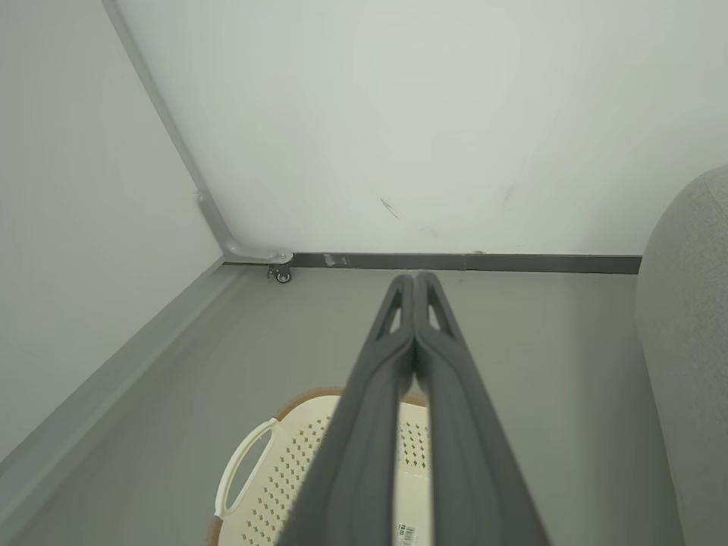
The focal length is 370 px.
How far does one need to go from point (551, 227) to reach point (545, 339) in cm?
22.6

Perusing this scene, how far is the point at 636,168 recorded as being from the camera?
61.9 centimetres

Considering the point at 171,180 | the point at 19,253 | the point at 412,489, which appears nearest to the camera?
the point at 412,489

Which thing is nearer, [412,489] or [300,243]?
[412,489]

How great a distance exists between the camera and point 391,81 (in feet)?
2.14

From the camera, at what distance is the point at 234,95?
731 millimetres

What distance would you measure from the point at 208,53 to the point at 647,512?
93.7 cm

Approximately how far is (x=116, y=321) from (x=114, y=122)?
38.2 centimetres

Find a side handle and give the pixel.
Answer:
[243, 462]

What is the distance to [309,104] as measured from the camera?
0.70 meters

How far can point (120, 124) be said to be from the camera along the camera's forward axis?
77.2 centimetres

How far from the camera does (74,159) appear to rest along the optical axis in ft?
2.28

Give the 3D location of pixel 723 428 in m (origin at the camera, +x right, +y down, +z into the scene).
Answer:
(0.267, 0.115, 0.244)

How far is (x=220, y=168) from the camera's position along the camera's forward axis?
2.653ft

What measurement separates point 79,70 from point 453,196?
2.245 ft

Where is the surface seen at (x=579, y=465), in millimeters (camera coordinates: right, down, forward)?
(269, 239, 429)

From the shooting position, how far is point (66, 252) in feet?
2.28

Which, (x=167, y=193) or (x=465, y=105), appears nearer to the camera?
(x=465, y=105)
